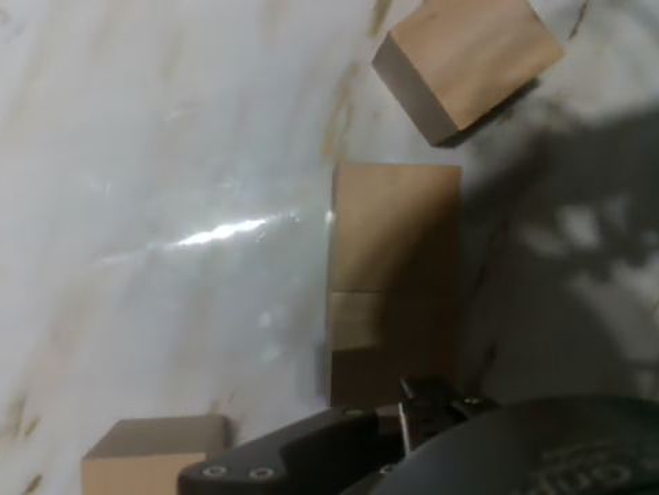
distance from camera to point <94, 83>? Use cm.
About 34 centimeters from the camera.
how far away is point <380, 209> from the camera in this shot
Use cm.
It's about 29 centimeters away.
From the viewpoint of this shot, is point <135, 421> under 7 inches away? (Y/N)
N
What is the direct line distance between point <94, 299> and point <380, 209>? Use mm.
Straight line: 168 millimeters.
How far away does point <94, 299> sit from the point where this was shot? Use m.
0.34 meters or so.
